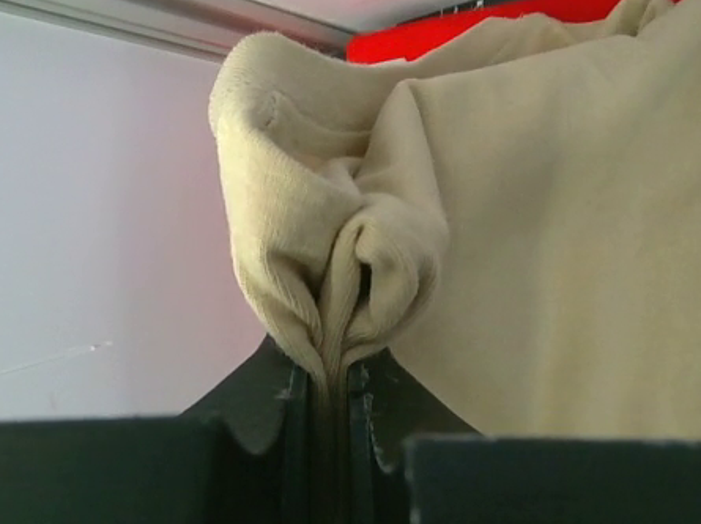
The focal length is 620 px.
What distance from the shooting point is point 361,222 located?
3.86 inches

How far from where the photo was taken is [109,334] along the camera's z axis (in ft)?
1.03

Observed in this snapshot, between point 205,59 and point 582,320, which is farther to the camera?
point 205,59

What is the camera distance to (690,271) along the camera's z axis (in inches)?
8.46

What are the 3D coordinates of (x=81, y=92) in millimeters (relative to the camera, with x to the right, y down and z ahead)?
(-133, -84, 297)

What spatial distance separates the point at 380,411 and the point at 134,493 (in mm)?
52

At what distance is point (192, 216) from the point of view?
0.34 meters

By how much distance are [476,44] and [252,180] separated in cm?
13.4

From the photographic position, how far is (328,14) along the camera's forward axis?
1.170 feet

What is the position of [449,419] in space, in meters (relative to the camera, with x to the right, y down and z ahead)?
(0.013, 0.021, 0.083)

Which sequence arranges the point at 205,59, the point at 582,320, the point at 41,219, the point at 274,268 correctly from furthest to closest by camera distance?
the point at 205,59, the point at 41,219, the point at 582,320, the point at 274,268

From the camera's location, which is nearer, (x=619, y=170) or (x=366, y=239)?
(x=366, y=239)

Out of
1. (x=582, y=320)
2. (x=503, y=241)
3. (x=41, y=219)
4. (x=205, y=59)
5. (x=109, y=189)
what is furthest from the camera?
(x=205, y=59)

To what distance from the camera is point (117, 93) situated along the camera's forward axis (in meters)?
0.31

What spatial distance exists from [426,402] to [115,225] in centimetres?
26.3

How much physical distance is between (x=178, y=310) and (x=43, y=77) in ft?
0.45

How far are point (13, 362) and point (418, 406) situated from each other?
261 mm

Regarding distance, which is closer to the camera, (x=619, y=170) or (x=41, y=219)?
(x=619, y=170)

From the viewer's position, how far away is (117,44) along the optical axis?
308mm

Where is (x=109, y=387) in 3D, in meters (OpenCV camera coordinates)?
(-0.124, 0.065, 0.316)

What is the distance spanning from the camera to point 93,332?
309mm

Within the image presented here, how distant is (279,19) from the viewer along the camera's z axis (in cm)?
34.9

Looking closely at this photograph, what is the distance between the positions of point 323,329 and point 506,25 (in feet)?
0.49
